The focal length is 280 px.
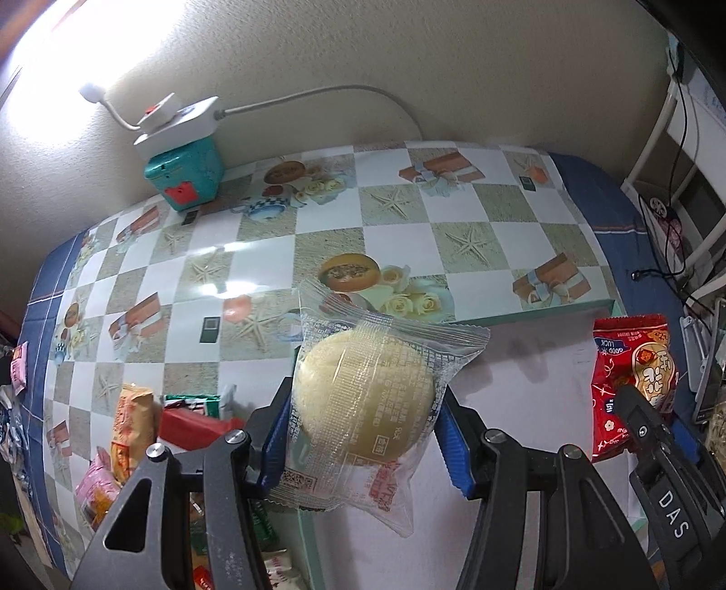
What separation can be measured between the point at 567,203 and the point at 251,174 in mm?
416

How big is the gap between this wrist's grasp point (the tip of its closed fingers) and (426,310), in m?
0.111

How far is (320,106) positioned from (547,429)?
1.336ft

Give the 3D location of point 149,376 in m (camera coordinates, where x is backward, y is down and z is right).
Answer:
(-0.208, 0.062, -0.205)

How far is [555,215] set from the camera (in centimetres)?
26.0

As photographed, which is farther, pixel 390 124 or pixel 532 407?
pixel 390 124

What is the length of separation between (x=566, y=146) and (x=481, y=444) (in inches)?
19.63

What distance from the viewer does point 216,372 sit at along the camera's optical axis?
0.208 m

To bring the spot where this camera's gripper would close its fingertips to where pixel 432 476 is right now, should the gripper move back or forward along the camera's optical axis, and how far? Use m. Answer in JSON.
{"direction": "forward", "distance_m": 0.036}

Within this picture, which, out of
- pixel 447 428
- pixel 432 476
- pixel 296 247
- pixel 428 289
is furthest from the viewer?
pixel 296 247

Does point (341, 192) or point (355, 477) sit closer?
point (355, 477)

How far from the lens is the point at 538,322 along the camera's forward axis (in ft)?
0.682

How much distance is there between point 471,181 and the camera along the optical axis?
11.16 inches

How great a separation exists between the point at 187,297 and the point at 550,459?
0.981 feet

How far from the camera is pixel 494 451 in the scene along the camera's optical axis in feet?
0.222

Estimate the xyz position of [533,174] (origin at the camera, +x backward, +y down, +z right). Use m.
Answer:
(-0.285, -0.181, 0.226)

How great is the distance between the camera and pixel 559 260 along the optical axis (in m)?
0.233

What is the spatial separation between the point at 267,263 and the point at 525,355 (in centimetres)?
24.1

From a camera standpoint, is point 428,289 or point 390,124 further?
point 390,124

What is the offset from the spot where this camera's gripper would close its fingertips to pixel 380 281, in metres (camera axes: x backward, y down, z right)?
(-0.104, -0.061, 0.016)

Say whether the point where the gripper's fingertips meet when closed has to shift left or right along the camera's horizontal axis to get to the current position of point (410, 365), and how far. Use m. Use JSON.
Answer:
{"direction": "right", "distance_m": 0.017}

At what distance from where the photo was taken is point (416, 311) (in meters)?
0.222

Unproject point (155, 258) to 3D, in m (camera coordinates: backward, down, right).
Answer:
(-0.268, -0.065, -0.252)

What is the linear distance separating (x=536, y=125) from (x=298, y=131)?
1.132 ft

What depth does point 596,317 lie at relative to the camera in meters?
0.204

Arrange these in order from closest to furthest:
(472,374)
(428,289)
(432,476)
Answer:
(432,476)
(472,374)
(428,289)

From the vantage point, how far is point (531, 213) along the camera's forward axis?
26.2 centimetres
